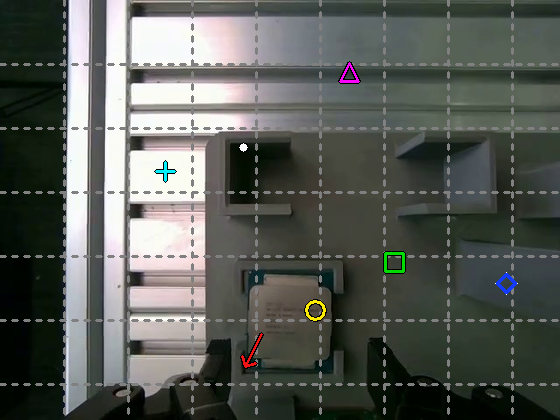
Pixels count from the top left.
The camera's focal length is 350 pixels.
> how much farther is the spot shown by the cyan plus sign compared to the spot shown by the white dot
The offset in depth of the spot shown by the cyan plus sign relative to the spot shown by the white dot is 3.4 centimeters.
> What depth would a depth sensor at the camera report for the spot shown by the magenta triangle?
The camera's distance to the spot shown by the magenta triangle comes out to 20.6 centimeters.
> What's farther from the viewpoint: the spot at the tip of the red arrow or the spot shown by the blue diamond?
Ranking the spot at the tip of the red arrow and the spot shown by the blue diamond by depth, the farther comes out as the spot at the tip of the red arrow.
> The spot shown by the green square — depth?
The spot shown by the green square has a depth from the camera of 19.6 centimeters.
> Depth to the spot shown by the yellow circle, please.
From where the picture was taken, the spot shown by the yellow circle is about 18.0 centimeters away.
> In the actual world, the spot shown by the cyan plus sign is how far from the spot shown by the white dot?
Measured in 3D, the distance from the spot shown by the cyan plus sign to the spot shown by the white dot is 6.0 centimeters.
